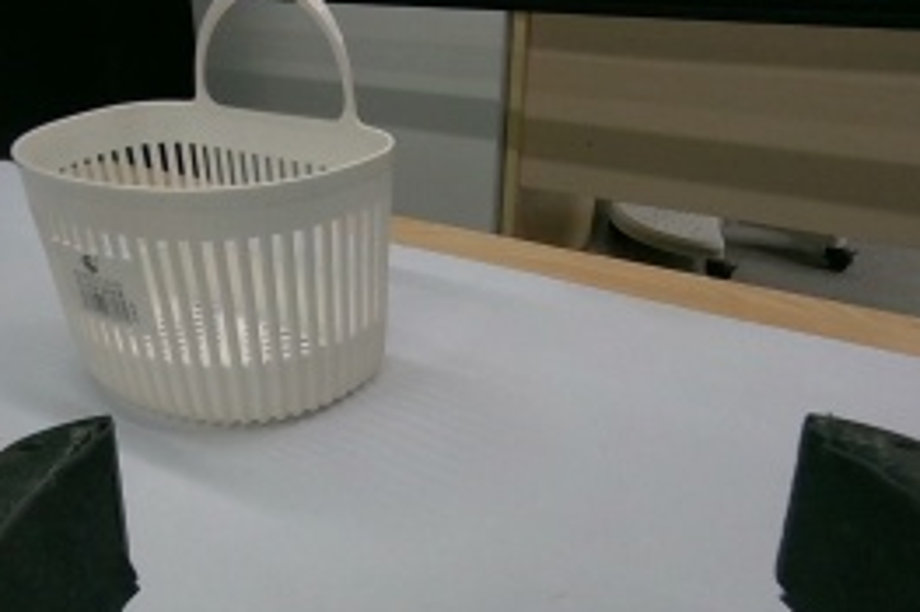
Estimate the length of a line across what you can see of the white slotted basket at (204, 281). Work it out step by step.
Real size: about 14.6 cm
Opposite edges: (61, 298), (394, 142)
Size in the image = sqrt((394 - 61)^2 + (298 - 142)^2) = 368 px
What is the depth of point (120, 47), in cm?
145.7
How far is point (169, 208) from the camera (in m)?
0.252
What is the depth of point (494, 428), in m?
0.304
